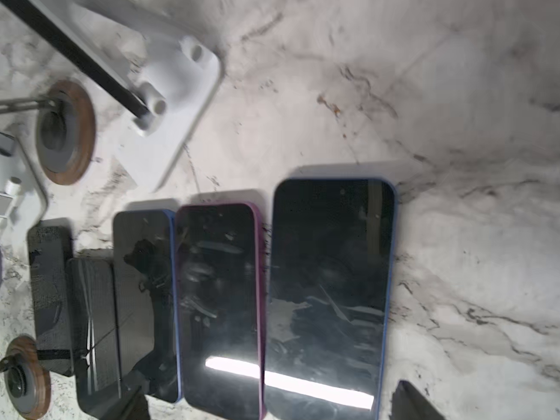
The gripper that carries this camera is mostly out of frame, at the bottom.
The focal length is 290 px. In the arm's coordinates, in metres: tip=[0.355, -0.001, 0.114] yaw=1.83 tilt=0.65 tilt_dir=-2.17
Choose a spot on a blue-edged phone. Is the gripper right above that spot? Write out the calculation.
Blue-edged phone: at (141, 230)
Spot straight below the gripper: (320, 332)
Error right in the image ~ -0.146 m
Error up in the image ~ 0.059 m
Image right, in the arm's axes = (cos(yaw), sin(yaw)) = (cos(1.83), sin(1.83)) = (-0.256, 0.967)
Image up, in the arm's axes = (-sin(yaw), cos(yaw)) = (-0.967, -0.256)
Move = error right * image right + error up * image up = -0.146 * (-0.256, 0.967) + 0.059 * (-0.967, -0.256) = (-0.020, -0.156) m
Goal = tip + move = (0.355, -0.001) + (-0.020, -0.156) = (0.335, -0.157) m
Length of the move = sqrt((-0.020)**2 + (-0.156)**2) = 0.157 m
Lined up (within 0.02 m)? 0.157 >= 0.02, so no
